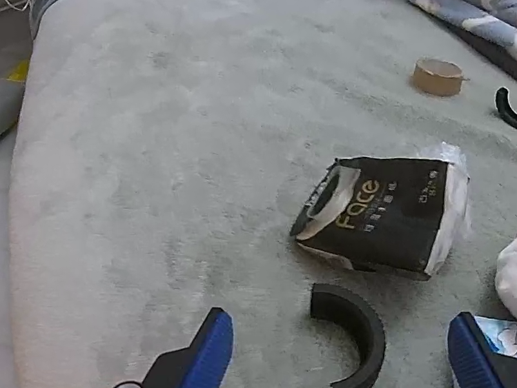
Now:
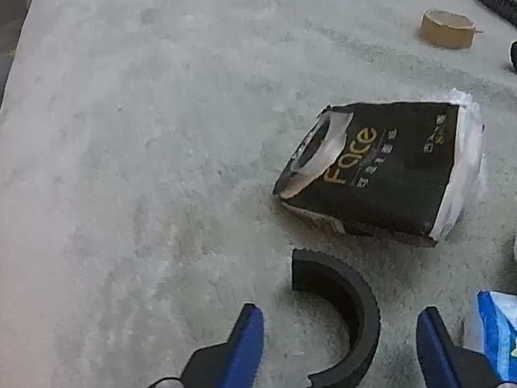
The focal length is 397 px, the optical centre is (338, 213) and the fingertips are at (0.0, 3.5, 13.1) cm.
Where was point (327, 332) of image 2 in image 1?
[341, 351]
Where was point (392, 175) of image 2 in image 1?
[393, 221]
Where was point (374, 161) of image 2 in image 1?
[378, 210]
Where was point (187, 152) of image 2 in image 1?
[212, 196]
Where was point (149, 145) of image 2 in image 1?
[176, 188]
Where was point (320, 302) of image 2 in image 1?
[334, 327]
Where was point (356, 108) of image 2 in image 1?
[361, 162]
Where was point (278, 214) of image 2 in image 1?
[295, 253]
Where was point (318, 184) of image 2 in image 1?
[331, 229]
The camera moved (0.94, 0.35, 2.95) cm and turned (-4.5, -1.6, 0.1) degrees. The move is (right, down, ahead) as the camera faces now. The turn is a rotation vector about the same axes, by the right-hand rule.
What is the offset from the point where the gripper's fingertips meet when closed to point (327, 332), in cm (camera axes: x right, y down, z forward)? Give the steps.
In image 1: (341, 351)
Lens distortion: small
Corrected for the turn = (341, 351) rotated by (4.5, 1.6, -0.1) degrees = (352, 317)
Parallax in x = 352 - 327 = 25 px
Pixels from centre = 352 - 338 = 14 px
Depth = (focal length * move right - pixels from centre * move ahead) / parallax = (397 * 0.94 - 14 * 2.95) / 25 = (373.18 - 41.3) / 25 = 331.88 / 25 = 13.3 cm
Right of the camera = (x - centre x) * depth / focal length = (327 - 338) * 13.3 / 397 = -0.4 cm
Down from the camera = (y - centre y) * depth / focal length = (332 - 213) * 13.3 / 397 = 4.0 cm
From the fingertips = (right, down, depth) - fingertips = (-0.4, 4.0, 13.3) - (0.0, 3.5, 13.1) = (-0.4, 0.5, 0.2) cm
Between the fingers? yes
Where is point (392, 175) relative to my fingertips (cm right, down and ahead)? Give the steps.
In image 1: (393, 221)
Lens distortion: small
Corrected for the turn = (393, 221) rotated by (4.5, 1.6, -0.1) degrees = (404, 190)
Parallax in y = 190 - 175 = 15 px
Pixels from centre = 190 - 213 = -23 px
Depth = (focal length * move down - pixels from centre * move ahead) / parallax = (397 * 0.35 - (-23) * 2.95) / 15 = (138.95 - (-67.85)) / 15 = 206.8 / 15 = 13.8 cm
Right of the camera = (x - centre x) * depth / focal length = (392 - 338) * 13.8 / 397 = 1.9 cm
Down from the camera = (y - centre y) * depth / focal length = (175 - 213) * 13.8 / 397 = -1.3 cm
From the fingertips = (right, down, depth) - fingertips = (1.9, -1.3, 13.8) - (0.0, 3.5, 13.1) = (1.9, -4.8, 0.7) cm
Between the fingers? no
